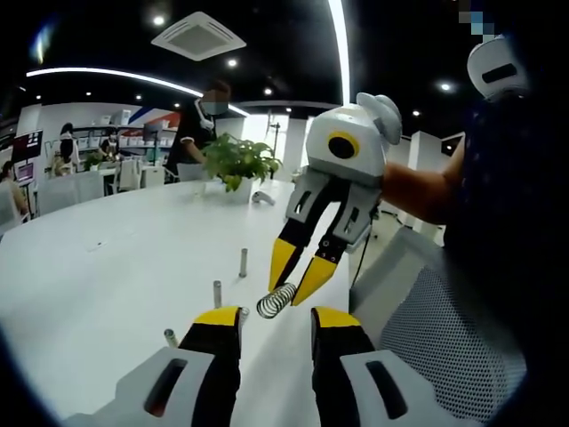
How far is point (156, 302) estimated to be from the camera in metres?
0.230

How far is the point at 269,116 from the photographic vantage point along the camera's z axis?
5.090 metres

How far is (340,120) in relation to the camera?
0.124 metres

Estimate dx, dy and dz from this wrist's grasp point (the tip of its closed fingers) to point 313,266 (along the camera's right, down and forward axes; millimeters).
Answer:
(22, -21, 31)

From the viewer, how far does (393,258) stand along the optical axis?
293 mm

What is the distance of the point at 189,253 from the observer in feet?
1.276

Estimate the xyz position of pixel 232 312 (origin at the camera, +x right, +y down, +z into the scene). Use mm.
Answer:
(-28, 52, 94)

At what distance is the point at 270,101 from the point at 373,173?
5297mm

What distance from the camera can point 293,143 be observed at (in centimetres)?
530.5

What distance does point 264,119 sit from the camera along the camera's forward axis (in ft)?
17.207

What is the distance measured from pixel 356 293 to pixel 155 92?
5.356 meters

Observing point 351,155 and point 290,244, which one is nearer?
point 351,155

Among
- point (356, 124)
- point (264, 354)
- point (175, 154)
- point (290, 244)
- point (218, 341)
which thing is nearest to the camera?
point (218, 341)

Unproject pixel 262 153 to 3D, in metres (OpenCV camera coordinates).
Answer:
(-0.087, -0.302, 0.823)

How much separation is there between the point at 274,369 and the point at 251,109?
246.43 inches

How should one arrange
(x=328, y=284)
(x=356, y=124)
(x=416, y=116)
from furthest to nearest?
(x=416, y=116), (x=328, y=284), (x=356, y=124)

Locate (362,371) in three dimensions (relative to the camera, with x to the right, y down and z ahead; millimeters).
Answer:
(27, 50, 43)

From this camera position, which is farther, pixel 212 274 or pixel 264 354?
pixel 212 274

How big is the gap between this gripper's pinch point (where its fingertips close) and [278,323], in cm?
16.3

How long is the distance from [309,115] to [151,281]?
5774 millimetres

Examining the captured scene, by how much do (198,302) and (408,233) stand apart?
1.220ft

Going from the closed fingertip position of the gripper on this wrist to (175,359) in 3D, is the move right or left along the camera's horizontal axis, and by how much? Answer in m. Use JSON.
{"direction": "left", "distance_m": 0.044}

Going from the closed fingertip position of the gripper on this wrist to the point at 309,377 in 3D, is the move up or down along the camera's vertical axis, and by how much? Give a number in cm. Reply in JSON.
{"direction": "down", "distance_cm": 12.9}

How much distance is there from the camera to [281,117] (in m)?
5.179

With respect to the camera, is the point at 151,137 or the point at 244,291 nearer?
the point at 244,291

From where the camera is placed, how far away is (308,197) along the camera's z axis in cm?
17.5

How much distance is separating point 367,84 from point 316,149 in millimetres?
4246
